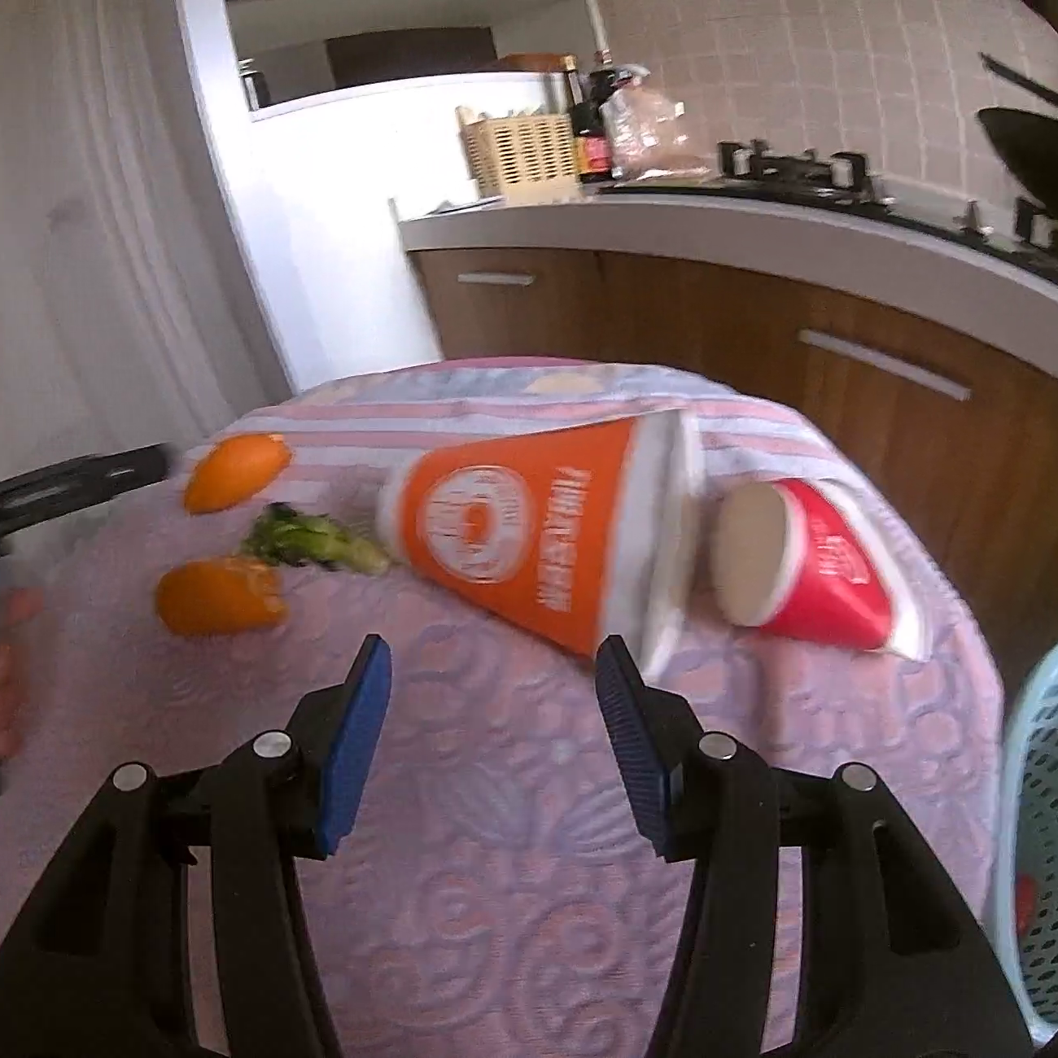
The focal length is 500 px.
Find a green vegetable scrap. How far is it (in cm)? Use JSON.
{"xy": [312, 542], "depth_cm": 24.1}
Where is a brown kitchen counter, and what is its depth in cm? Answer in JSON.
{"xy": [825, 237], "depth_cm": 25.4}
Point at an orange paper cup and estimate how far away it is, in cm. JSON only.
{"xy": [540, 530], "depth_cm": 16.5}
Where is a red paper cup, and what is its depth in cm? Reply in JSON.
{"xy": [801, 562], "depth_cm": 13.6}
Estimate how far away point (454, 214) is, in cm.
57.4
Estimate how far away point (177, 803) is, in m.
0.063
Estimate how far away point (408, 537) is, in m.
0.198
